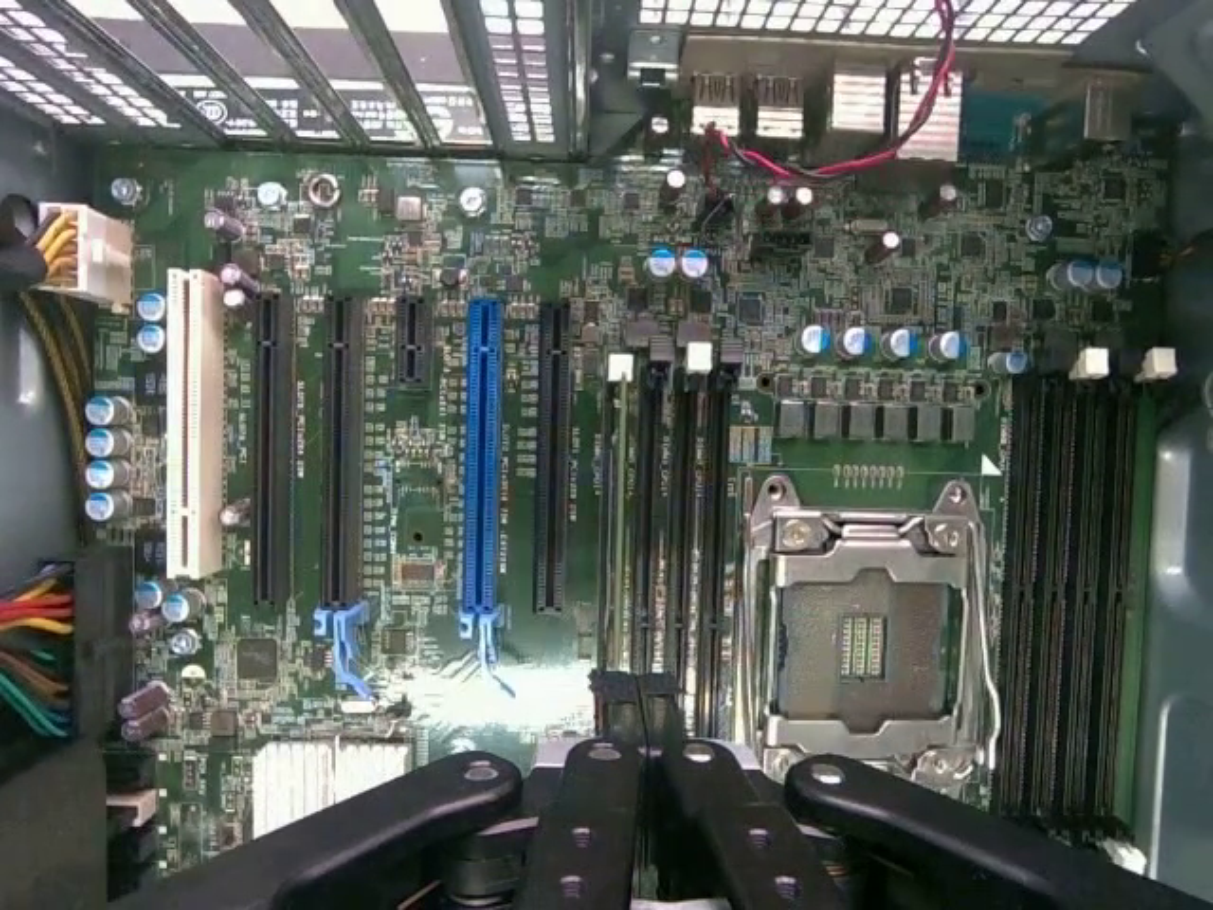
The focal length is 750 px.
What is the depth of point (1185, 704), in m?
0.222
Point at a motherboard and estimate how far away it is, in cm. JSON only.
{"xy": [486, 435], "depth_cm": 21.9}
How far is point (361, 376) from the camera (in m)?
0.220
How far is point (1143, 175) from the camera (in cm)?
22.8
